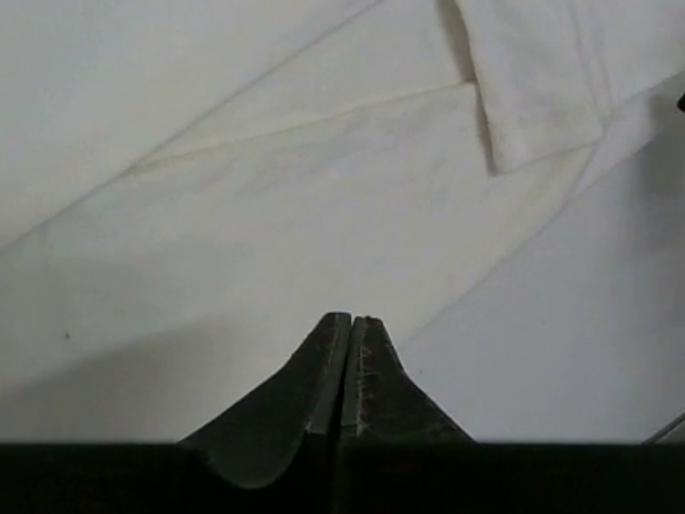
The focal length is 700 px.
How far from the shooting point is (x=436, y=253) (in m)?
0.271

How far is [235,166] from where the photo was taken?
21.1 cm

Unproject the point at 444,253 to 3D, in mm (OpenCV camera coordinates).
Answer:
(41, -1, 274)

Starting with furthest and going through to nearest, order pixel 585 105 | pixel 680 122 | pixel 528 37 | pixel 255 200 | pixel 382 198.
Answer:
pixel 680 122
pixel 585 105
pixel 528 37
pixel 382 198
pixel 255 200

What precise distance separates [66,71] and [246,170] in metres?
0.058

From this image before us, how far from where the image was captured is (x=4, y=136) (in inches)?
6.75

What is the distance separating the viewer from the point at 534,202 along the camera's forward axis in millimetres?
302

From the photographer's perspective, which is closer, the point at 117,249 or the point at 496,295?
the point at 117,249

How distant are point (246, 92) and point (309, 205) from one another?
0.043 m

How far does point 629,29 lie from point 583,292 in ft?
0.425

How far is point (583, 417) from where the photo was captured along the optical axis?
0.372 metres

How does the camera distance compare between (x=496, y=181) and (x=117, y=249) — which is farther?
(x=496, y=181)

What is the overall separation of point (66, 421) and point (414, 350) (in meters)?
0.130

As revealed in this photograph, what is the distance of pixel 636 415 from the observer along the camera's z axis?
1.349 ft

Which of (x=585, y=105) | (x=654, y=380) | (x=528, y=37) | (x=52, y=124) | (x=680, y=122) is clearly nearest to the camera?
(x=52, y=124)

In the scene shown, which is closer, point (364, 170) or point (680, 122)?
point (364, 170)

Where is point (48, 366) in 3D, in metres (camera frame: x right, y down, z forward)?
(-0.079, 0.029, 0.190)

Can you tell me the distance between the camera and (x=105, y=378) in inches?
7.88

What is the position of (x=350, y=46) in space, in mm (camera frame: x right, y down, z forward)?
(3, -69, 227)

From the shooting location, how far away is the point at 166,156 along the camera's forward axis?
19.7 cm

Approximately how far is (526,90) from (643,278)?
0.157 meters

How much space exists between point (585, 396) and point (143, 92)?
284 millimetres

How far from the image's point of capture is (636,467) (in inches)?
1.29
